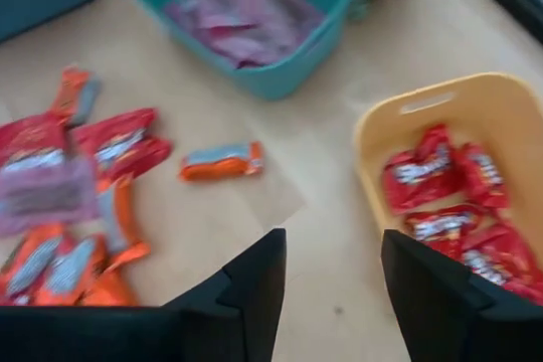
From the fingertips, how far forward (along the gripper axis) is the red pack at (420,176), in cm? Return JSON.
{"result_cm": 17.6}
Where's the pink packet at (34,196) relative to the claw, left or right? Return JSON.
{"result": "left"}
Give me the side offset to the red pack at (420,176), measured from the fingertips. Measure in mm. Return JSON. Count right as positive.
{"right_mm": 92}
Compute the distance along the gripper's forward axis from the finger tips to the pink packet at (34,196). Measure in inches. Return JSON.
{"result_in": 7.4}
